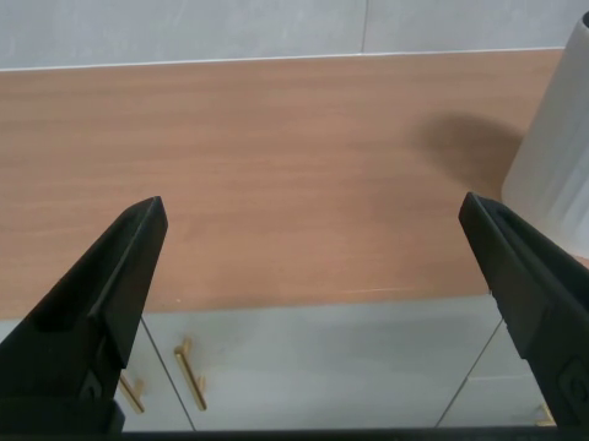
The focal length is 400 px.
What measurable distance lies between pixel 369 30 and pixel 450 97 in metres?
0.229

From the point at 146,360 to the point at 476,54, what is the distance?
83.2 centimetres

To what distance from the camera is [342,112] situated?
62.6cm

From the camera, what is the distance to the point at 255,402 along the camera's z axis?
561 millimetres

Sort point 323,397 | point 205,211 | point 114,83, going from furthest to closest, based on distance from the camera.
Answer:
1. point 114,83
2. point 323,397
3. point 205,211

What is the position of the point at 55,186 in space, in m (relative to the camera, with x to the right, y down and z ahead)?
(-0.299, -0.042, 0.485)

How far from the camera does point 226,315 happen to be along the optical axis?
0.386 meters

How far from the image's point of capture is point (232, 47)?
0.784m

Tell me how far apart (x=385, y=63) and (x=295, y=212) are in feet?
1.612

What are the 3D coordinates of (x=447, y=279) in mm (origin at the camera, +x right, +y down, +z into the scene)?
(143, 56, 372)

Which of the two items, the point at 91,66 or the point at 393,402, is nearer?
the point at 393,402

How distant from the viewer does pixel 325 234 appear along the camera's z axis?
1.369 ft

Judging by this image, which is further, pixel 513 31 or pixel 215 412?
pixel 513 31

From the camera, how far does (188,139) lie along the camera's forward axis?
0.567 metres

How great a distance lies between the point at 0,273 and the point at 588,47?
22.20 inches

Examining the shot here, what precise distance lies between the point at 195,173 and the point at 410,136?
1.001ft

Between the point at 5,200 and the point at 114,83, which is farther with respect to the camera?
the point at 114,83

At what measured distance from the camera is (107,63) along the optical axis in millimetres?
788

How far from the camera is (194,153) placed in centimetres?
53.7

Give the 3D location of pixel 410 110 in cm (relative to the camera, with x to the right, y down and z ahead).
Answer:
(18.3, -17.3, 63.0)

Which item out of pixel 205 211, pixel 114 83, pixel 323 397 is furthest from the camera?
pixel 114 83

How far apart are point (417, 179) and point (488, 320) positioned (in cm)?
18.1

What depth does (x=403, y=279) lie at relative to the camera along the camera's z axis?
1.219 ft
